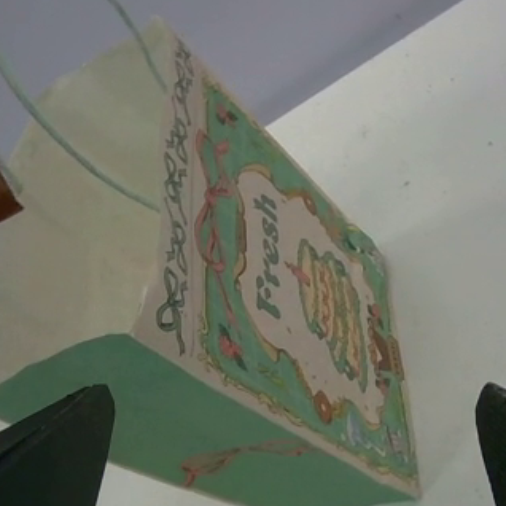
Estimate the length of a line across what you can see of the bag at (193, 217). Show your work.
True span ~ 24.2 cm
Opposite edges: (183, 485), (199, 61)
Span in the image = sqrt((199 - 183)**2 + (485 - 61)**2) = 424 px
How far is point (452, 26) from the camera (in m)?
0.60
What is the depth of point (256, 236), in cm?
34.2
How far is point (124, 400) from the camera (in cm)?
27.4
